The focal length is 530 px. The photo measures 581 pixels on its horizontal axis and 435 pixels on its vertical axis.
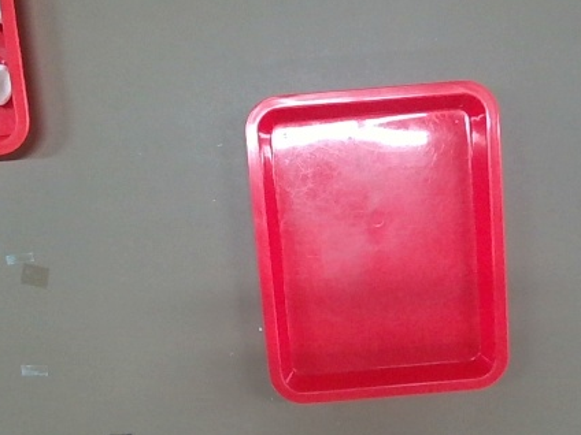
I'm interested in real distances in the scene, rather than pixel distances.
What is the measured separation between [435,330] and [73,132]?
0.457m

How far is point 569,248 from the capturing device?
0.573m

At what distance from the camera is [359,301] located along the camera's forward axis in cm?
59.0

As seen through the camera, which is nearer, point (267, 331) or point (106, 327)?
point (267, 331)

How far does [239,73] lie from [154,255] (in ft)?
0.725

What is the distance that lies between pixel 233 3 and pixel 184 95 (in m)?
0.109

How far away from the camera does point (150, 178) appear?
0.600 metres

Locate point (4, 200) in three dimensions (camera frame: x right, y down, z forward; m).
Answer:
(-0.315, -0.018, 0.612)

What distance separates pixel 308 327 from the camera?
1.953ft

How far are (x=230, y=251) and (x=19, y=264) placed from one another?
0.784 ft

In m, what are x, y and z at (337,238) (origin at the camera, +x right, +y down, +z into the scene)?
(0.053, 0.024, 0.588)

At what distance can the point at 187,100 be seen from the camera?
592 mm

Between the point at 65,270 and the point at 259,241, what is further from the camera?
the point at 65,270

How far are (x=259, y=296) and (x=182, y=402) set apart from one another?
0.157 meters

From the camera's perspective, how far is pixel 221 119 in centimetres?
59.1

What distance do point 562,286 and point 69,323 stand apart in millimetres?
565

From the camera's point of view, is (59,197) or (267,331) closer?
(267,331)

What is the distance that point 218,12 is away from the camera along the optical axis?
0.584m

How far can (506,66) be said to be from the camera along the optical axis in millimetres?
567

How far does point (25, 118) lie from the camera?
57.5 centimetres

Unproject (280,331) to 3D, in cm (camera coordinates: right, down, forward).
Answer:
(-1.1, 12.5, 57.4)
